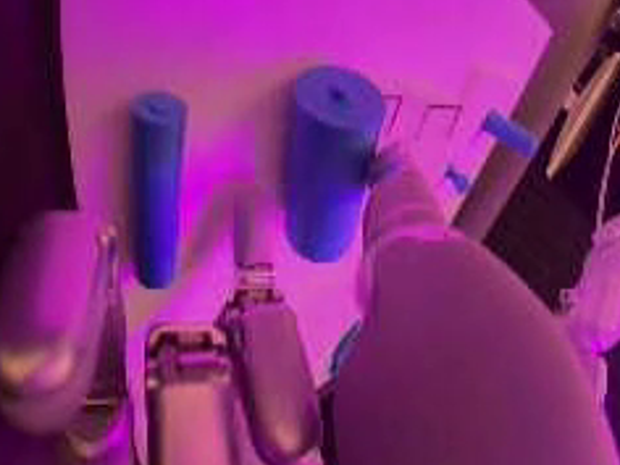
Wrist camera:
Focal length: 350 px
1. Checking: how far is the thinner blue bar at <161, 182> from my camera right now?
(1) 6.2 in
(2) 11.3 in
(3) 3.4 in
(3)
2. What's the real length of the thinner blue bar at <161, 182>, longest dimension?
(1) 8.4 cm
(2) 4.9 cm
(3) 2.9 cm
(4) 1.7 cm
(2)
